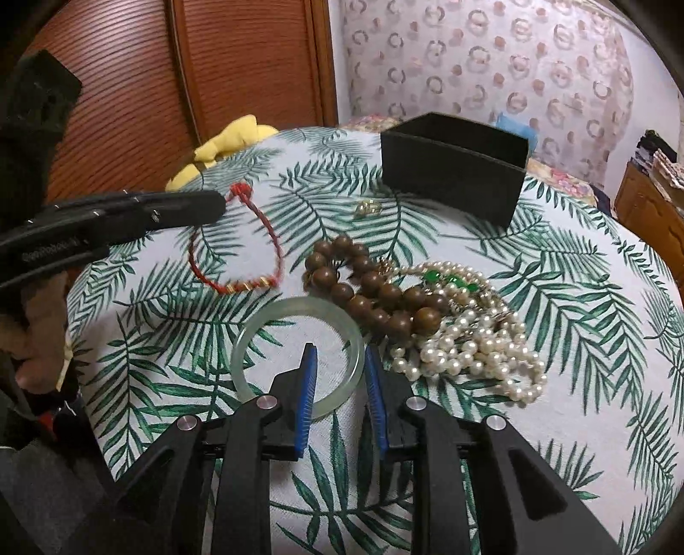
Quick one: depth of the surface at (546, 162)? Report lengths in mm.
Roughly 1340 mm
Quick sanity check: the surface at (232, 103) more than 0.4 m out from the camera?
Yep
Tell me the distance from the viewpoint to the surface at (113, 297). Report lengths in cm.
Roughly 18.1 cm
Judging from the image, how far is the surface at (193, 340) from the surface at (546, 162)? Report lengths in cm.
Roughly 223.6 cm
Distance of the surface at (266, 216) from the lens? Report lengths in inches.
Roughly 8.9 in
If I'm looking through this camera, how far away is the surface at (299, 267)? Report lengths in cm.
Roughly 17.9 cm
